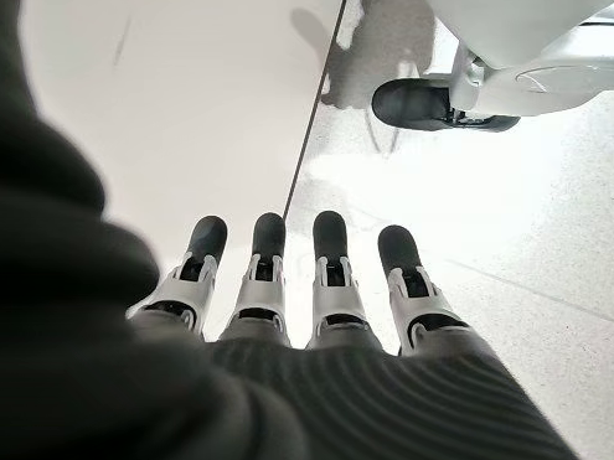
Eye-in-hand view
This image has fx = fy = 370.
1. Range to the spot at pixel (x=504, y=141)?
Close to 50.3 cm.
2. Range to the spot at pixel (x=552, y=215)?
Close to 51.0 cm.
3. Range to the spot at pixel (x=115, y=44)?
Close to 17.2 cm.
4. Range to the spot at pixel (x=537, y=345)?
Close to 54.5 cm.
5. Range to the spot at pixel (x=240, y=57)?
Close to 28.0 cm.
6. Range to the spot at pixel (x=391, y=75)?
Close to 51.2 cm.
